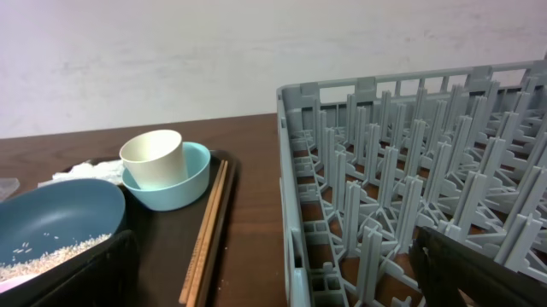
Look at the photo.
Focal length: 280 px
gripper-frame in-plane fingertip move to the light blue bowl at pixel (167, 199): 13.0 cm left, then 12.5 cm down.
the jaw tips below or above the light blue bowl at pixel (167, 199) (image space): Below.
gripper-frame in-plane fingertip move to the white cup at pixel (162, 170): 13.0 cm left, then 8.5 cm down.
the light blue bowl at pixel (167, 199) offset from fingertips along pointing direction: 21.7 cm.
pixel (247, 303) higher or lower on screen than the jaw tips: Lower.
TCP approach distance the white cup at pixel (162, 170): 21.8 cm.
